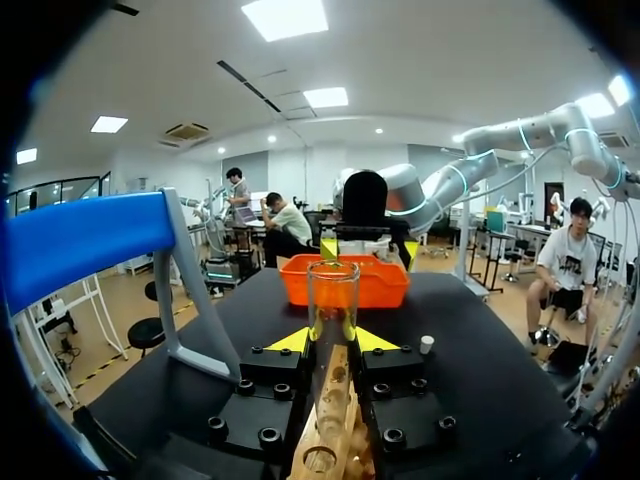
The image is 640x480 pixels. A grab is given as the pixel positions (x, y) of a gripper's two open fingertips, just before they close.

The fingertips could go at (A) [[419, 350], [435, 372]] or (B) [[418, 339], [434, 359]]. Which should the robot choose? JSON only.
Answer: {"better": "B", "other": "finger_hits_object"}

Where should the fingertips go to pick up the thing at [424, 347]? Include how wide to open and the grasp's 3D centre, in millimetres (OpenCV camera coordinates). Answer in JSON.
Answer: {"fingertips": [[413, 346], [437, 351]], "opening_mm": 43, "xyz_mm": [158, 164, 302]}

